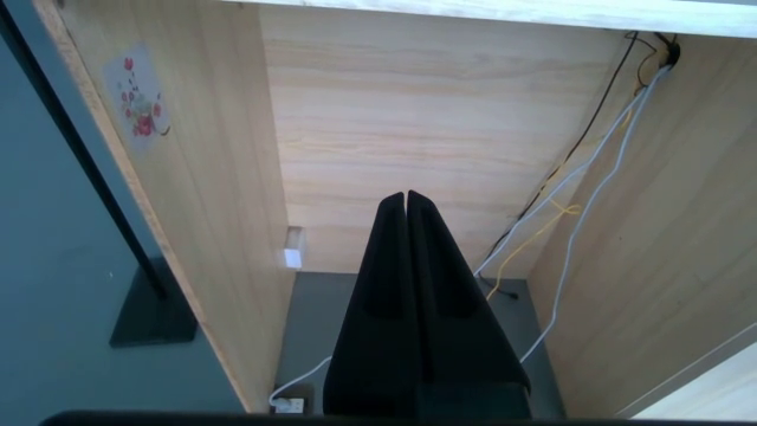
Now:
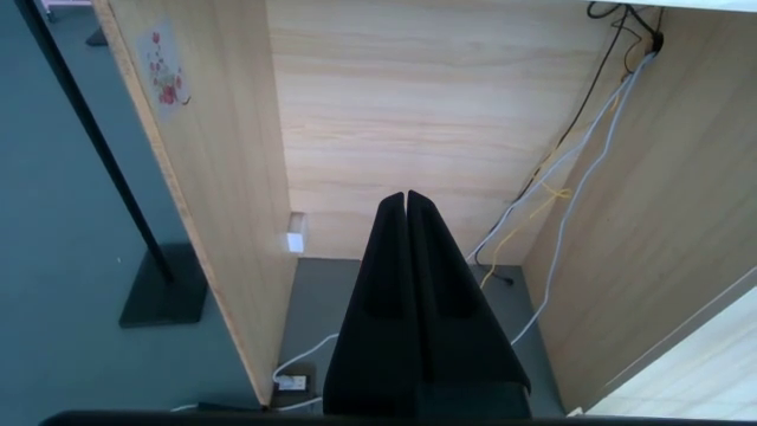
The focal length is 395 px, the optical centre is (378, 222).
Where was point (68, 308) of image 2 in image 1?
[57, 326]
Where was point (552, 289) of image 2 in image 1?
[560, 307]
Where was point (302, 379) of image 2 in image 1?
[299, 402]
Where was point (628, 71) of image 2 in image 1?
[642, 84]
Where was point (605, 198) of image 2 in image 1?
[616, 216]
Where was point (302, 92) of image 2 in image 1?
[298, 106]
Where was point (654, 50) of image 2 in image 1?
[670, 62]
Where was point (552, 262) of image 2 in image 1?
[560, 279]
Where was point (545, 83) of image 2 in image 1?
[554, 96]
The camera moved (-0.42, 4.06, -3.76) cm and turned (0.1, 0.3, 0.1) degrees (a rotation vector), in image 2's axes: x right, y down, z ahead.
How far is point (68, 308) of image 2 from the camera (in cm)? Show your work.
In image 1: (57, 326)
Lens distortion: small
Without the rotation = (57, 326) rotated by (-0.1, -0.3, -0.1) degrees = (54, 328)
Parallax in y = 328 - 308 = 20 px
Pixels from centre = 328 - 222 = 106 px
Depth = (focal length * move down - pixels from centre * move ahead) / parallax = (395 * 4.06 - 106 * (-3.76)) / 20 = (1603.7 - (-398.56)) / 20 = 2002.26 / 20 = 100.1 cm
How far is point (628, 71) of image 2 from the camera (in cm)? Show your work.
In image 1: (642, 84)
Lens distortion: small
Without the rotation = (642, 84) rotated by (-0.1, -0.3, -0.1) degrees = (639, 85)
Parallax in y = 85 - 71 = 14 px
Pixels from centre = 85 - 222 = -137 px
Depth = (focal length * move down - pixels from centre * move ahead) / parallax = (395 * 4.06 - (-137) * (-3.76)) / 14 = (1603.7 - 515.12) / 14 = 1088.58 / 14 = 77.8 cm
